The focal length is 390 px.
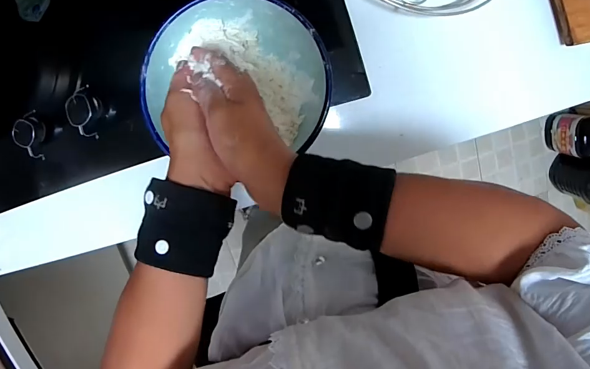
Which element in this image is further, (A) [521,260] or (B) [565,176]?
(B) [565,176]

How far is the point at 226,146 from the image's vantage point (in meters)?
0.246

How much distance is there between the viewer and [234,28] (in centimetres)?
36.9

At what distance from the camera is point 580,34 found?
15.48 inches

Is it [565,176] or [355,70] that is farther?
[565,176]

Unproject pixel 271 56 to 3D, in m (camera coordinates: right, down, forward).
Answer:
(-0.024, -0.135, 0.390)

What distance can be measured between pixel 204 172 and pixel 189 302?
9.3 centimetres

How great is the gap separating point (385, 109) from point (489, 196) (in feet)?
0.793

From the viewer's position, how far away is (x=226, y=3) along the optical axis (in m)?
0.339

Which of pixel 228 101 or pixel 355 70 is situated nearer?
pixel 228 101

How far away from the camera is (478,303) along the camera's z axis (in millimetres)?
187

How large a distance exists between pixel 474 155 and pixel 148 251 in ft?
4.182

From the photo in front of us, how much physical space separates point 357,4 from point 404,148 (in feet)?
0.595

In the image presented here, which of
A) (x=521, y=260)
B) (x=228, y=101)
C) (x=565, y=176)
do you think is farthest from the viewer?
(x=565, y=176)

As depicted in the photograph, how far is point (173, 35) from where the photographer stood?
348 mm

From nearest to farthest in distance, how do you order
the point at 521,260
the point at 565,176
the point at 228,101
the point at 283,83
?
the point at 521,260, the point at 228,101, the point at 283,83, the point at 565,176

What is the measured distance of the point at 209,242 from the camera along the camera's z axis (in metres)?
0.270

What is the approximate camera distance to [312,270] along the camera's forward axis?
0.291 metres

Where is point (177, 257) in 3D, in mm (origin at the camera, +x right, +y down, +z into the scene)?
(-79, 50, 248)

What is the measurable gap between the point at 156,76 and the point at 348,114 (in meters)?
0.217

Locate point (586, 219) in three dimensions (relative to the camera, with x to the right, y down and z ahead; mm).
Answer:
(1321, 170, 1363)

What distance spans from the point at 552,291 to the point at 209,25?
0.369 metres

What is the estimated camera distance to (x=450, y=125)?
1.495ft
